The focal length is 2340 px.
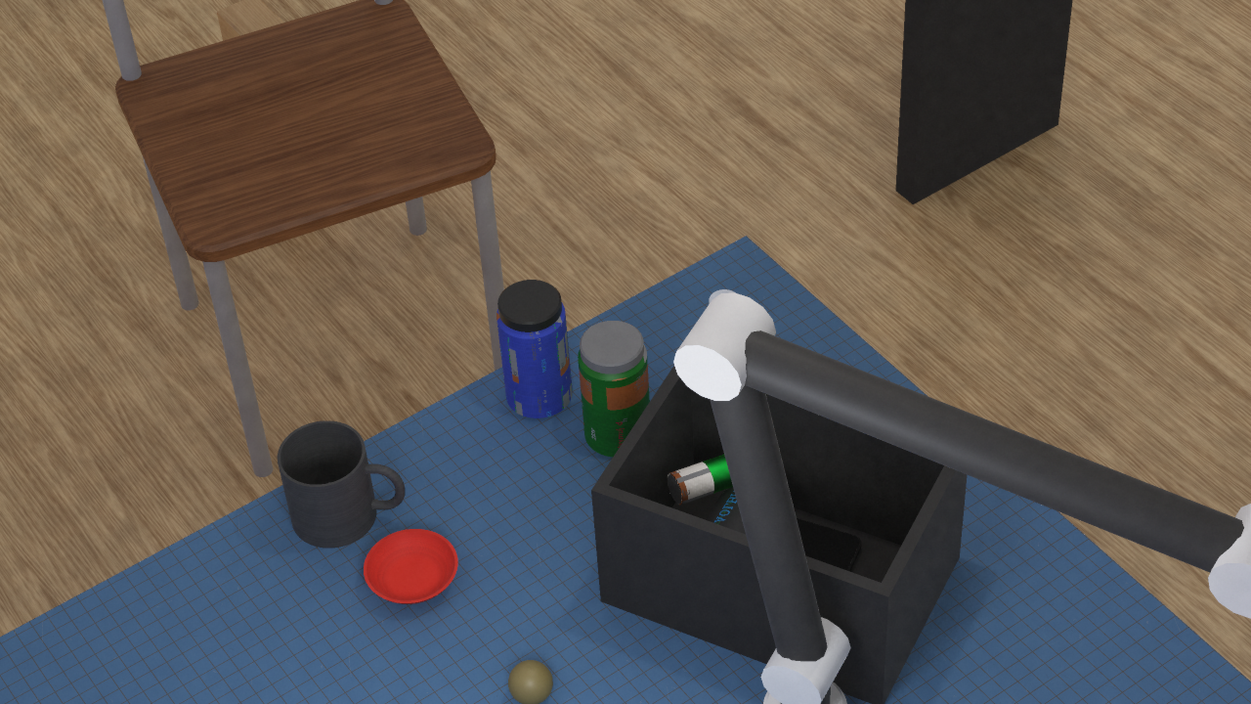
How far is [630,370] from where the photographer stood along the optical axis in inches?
92.78

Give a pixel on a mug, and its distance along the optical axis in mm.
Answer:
(340, 500), 2330 mm

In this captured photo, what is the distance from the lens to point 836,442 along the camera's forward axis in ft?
7.48

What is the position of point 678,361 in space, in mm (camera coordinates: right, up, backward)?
(43, -7, -1868)

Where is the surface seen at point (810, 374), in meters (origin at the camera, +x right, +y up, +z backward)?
(0.145, -0.017, -1.837)

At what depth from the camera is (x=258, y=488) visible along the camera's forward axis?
337.5 cm

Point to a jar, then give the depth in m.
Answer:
(612, 383), 2.356 m

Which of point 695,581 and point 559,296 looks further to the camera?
point 559,296

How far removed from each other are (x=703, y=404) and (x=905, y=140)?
1414 mm

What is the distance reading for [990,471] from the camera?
179.5cm

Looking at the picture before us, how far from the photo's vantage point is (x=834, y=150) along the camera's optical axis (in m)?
3.83

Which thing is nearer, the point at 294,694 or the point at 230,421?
the point at 294,694

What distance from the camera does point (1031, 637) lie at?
226.1 centimetres

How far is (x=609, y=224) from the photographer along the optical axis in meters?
3.73

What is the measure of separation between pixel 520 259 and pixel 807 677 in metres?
1.68

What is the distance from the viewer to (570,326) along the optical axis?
11.723 ft

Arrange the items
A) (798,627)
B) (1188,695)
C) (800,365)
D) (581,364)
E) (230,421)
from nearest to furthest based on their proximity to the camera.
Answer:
(800,365), (798,627), (1188,695), (581,364), (230,421)

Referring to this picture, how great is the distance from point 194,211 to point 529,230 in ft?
2.45

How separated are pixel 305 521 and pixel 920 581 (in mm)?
622
